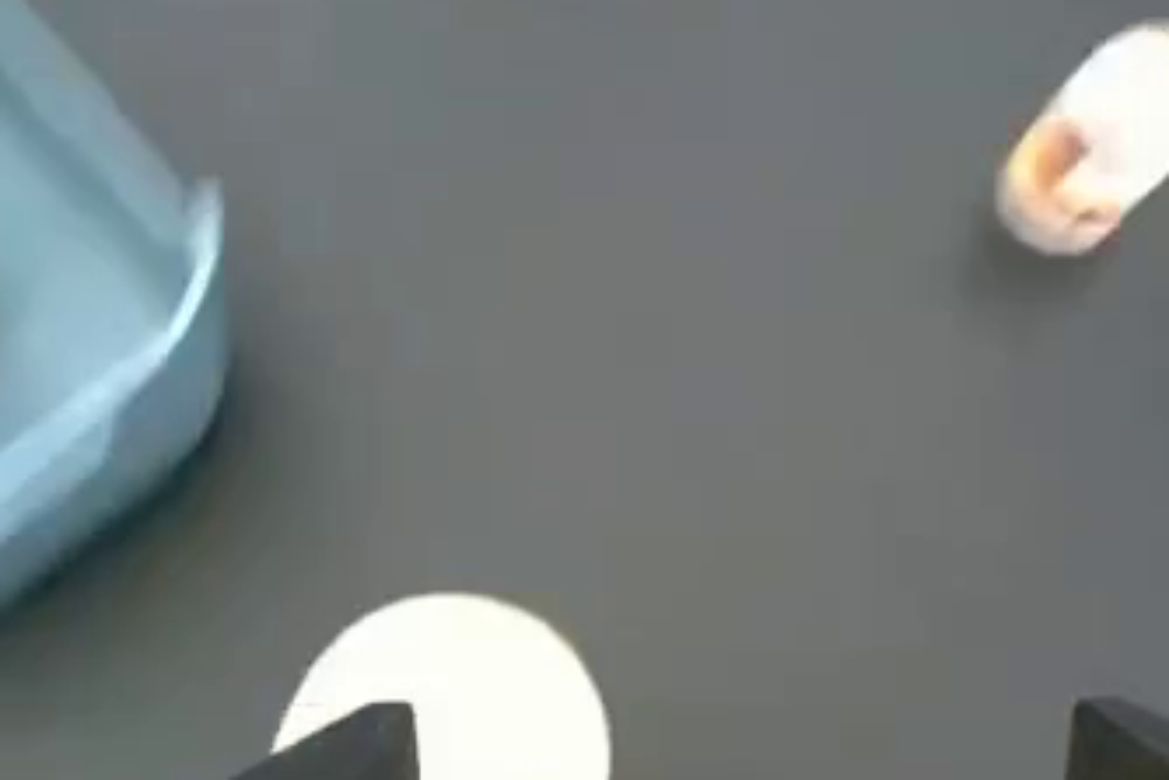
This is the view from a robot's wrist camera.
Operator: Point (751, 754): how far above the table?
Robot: 0.0 centimetres
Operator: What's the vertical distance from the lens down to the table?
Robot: 33.1 centimetres
